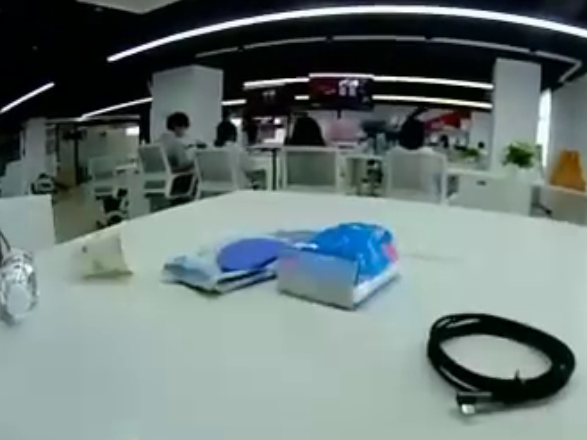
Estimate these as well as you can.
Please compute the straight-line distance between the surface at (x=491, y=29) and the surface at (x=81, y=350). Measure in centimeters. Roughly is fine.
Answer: Around 572 centimeters.
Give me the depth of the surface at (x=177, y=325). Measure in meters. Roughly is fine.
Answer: It's 0.35 meters away.
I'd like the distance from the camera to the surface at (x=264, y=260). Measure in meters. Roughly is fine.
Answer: Roughly 0.50 meters from the viewpoint.
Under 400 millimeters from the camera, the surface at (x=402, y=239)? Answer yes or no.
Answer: no
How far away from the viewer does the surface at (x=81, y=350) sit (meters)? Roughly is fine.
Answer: I'd say 0.30 meters.
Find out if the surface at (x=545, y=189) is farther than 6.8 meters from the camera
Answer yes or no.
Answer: no
